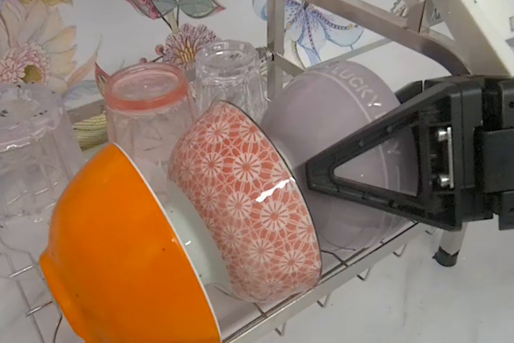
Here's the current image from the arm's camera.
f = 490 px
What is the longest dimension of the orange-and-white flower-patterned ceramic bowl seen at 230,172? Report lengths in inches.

~4.0 inches

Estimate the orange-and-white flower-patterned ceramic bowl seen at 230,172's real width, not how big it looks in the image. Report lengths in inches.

~2.0 inches

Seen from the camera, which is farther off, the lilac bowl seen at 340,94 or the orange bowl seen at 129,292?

the lilac bowl

